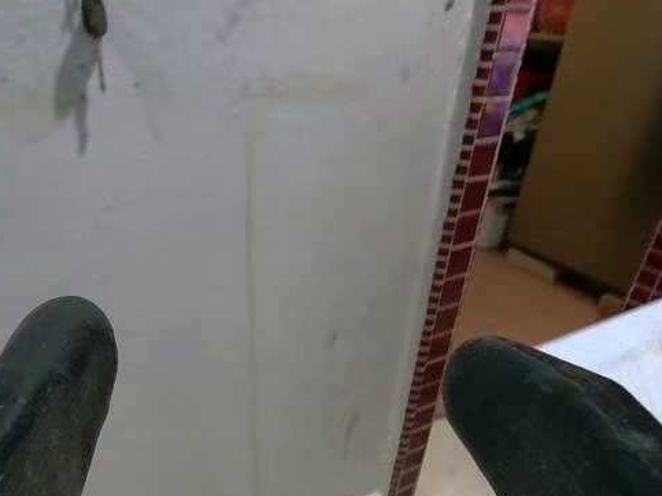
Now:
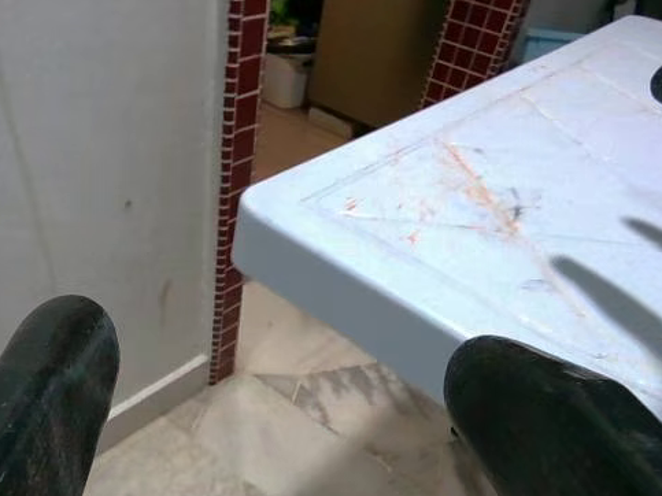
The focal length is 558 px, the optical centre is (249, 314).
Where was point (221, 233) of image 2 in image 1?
[417, 373]
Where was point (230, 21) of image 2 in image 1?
[455, 181]
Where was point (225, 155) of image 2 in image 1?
[432, 300]
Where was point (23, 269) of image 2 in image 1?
[232, 386]
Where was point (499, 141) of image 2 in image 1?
out of view
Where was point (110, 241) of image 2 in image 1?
[310, 369]
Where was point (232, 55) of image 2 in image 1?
[452, 211]
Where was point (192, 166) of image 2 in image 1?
[398, 307]
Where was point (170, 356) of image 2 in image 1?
[346, 489]
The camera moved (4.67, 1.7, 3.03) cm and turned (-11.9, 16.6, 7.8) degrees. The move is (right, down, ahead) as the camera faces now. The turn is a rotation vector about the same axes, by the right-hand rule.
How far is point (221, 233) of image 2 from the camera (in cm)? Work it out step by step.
In image 1: (417, 373)
Lens distortion: small
With the camera's turn undone = (417, 373) rotated by (11.9, -16.6, -7.8) degrees = (249, 245)
Disparity in x = 249 − 221 = 28 px
Pixels from centre = 249 − 249 = 0 px
Depth = (focal length × move right − pixels from centre × move ahead) / disparity = (558 × 4.67 − 0 × 3.03) / 28 = (2605.86 − 0) / 28 = 2605.86 / 28 = 93.1 cm
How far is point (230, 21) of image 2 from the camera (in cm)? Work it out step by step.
In image 1: (455, 181)
Lens distortion: small
With the camera's turn undone = (455, 181) rotated by (11.9, -16.6, -7.8) degrees = (266, 45)
Disparity in x = 266 − 230 = 36 px
Pixels from centre = 266 − 249 = 17 px
Depth = (focal length × move right − pixels from centre × move ahead) / disparity = (558 × 4.67 − 17 × 3.03) / 36 = (2605.86 − 51.51) / 36 = 2554.35 / 36 = 71.0 cm
